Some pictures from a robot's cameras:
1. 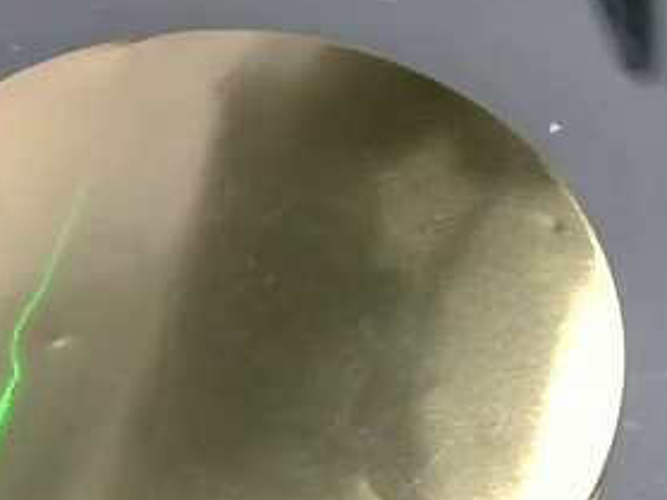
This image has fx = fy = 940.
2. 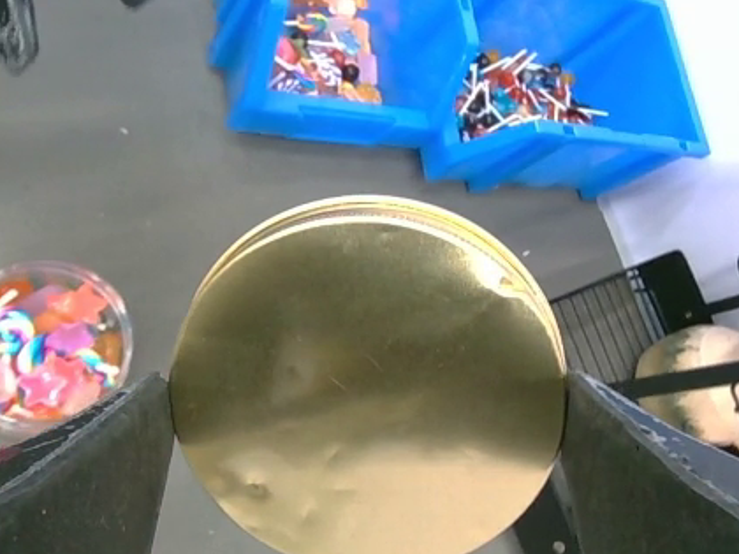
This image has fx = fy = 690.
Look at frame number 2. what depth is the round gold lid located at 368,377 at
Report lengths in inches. 5.3 inches.
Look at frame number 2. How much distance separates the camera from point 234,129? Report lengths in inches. 18.2 inches.
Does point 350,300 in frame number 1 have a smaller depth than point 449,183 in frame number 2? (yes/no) Yes.
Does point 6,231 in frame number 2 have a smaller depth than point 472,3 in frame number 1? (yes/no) No.
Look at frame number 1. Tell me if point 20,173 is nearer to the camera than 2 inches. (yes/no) No.
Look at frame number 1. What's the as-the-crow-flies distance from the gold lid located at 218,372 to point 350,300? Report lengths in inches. 0.6 inches.
